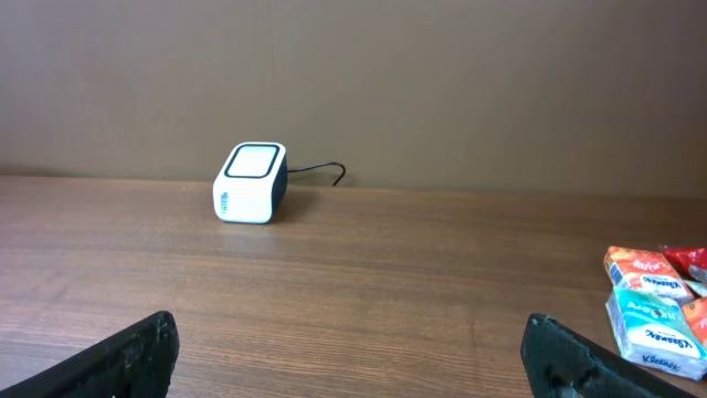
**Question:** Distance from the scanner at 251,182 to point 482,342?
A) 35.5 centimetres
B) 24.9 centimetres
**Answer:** A)

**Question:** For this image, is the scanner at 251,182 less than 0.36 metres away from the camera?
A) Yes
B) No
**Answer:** B)

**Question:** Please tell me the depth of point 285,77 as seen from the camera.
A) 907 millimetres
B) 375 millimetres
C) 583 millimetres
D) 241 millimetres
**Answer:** C)

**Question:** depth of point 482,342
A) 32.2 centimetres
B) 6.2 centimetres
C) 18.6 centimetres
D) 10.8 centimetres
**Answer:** A)

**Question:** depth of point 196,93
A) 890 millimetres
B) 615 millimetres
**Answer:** B)

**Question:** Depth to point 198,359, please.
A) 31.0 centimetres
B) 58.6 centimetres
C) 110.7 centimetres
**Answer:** A)

